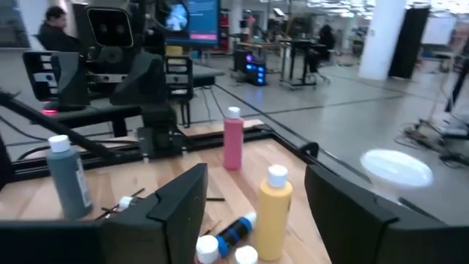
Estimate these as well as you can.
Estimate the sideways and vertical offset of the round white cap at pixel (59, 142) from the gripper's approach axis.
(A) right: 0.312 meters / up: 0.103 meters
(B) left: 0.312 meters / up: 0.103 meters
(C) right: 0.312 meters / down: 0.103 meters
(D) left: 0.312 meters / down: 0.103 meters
D
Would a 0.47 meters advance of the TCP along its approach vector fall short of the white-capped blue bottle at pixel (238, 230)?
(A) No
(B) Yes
A
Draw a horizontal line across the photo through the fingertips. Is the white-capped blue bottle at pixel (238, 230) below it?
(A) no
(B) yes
B
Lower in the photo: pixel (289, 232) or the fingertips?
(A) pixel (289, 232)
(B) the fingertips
A
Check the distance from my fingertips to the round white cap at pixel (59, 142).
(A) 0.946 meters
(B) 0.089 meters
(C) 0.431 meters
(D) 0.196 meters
C
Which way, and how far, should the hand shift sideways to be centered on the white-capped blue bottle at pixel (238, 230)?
Left: 0.004 meters
